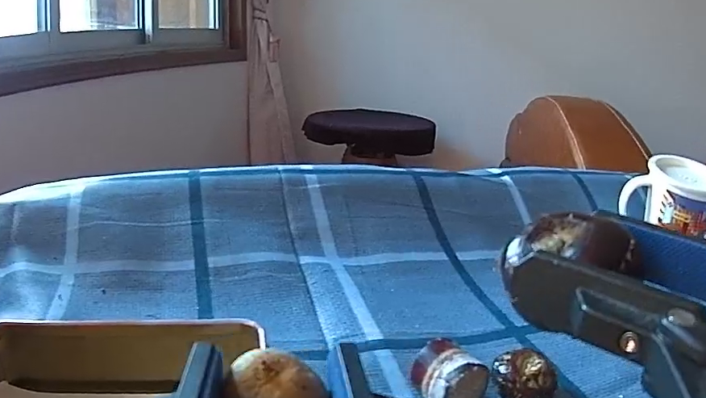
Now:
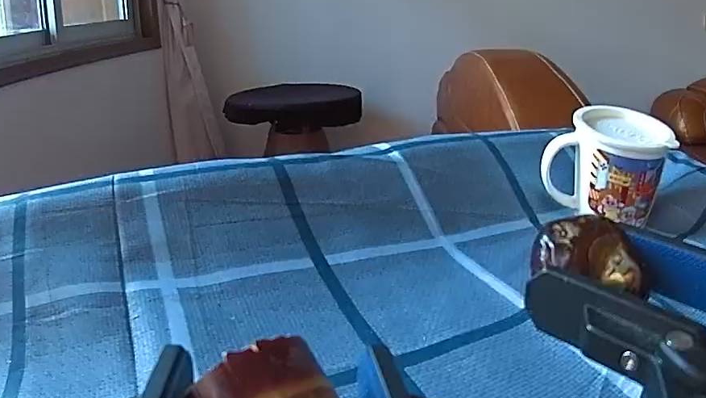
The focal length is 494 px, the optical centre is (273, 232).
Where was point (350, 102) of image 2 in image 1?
[425, 133]
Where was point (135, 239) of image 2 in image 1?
[303, 221]
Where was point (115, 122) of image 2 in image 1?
[198, 126]
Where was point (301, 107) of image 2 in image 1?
[379, 133]
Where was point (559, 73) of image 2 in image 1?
[626, 125]
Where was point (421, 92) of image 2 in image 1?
[489, 132]
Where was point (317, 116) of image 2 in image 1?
[392, 143]
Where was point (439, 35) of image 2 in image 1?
[513, 76]
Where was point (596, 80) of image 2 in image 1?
[657, 134]
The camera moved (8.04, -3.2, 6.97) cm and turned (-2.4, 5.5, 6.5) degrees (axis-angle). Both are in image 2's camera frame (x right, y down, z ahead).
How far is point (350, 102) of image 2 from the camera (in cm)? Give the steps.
Match in image 1: (425, 133)
Lens distortion: too large to triangulate
Estimated depth ≈ 197.5 cm
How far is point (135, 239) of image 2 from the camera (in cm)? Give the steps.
Match in image 1: (303, 221)
Lens distortion: small
With the camera's turn undone = (303, 221) rotated by (2.4, -5.5, -6.5) degrees = (253, 200)
Shift in x = 253 - 135 = 118 px
Pixels from centre = 253 - 273 = -20 px
Depth = (focal length × move right - pixels from centre × move ahead) / shift = (494 × 8.04 - (-20) × 6.97) / 118 = (3971.76 - (-139.4)) / 118 = 4111.16 / 118 = 34.8 cm
